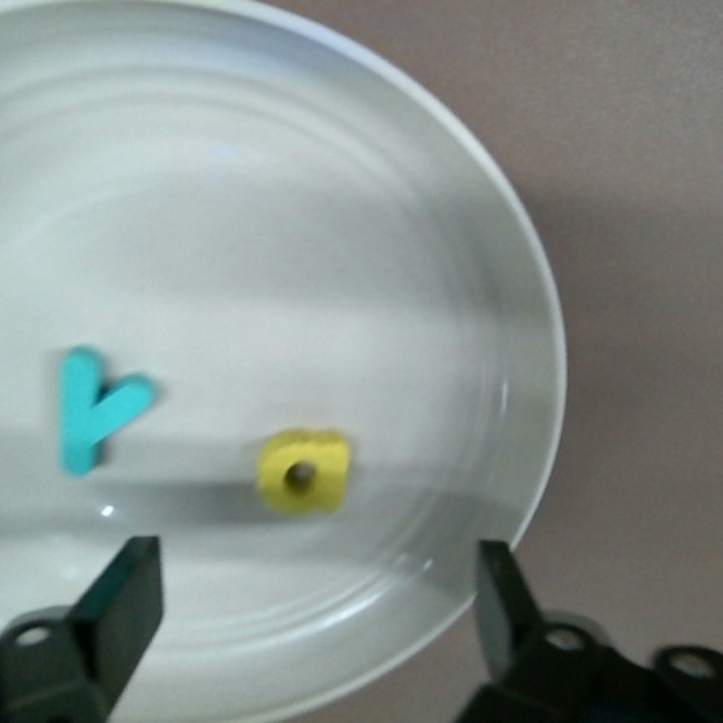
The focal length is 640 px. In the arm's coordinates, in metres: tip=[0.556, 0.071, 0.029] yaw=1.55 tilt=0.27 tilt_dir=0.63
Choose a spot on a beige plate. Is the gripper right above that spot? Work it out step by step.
Beige plate: pixel (478, 234)
Where the gripper would land: (314, 513)
Error right in the picture ≈ 0.043 m
Error up in the picture ≈ 0.082 m
Picture right, in the arm's axes = (cos(yaw), sin(yaw)) = (cos(1.55), sin(1.55)) = (0.021, 1.000)
Picture up, in the arm's axes = (-sin(yaw), cos(yaw)) = (-1.000, 0.021)
Move = error right × picture right + error up × picture up = 0.043 × (0.021, 1.000) + 0.082 × (-1.000, 0.021) = (-0.081, 0.045) m
Target = tip + move = (0.556, 0.071) + (-0.081, 0.045) = (0.475, 0.116) m
Distance to move = √((-0.081)² + 0.045²) = 0.093 m
Lined up (within 0.02 m)? 0.093 ≥ 0.02, so no
